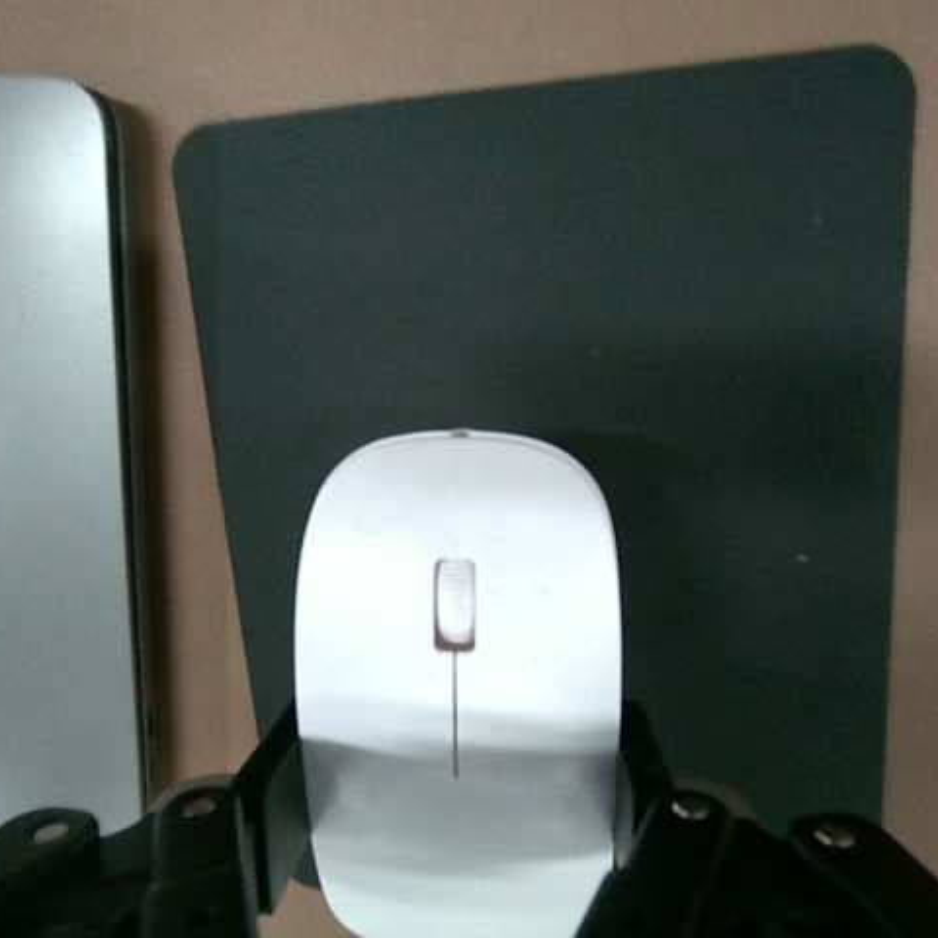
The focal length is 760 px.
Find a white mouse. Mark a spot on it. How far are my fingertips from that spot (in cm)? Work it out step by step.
Where the fingertips would meet: at (464, 763), depth ≈ 16.4 cm
White mouse: at (456, 614), depth ≈ 12.7 cm
Forward = object depth − fingertip depth = 12.7 − 16.4 = -3.7 cm
Right of the fingertips ≈ 0.1 cm
Down from the fingertips ≈ -3.9 cm
Straight-line distance = √(forward² + right² + down²) = √((-3.7)² + 0.1² + (-3.9)²) = 5.4 cm
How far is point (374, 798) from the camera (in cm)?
13.5
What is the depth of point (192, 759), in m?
0.22
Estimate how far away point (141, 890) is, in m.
0.10
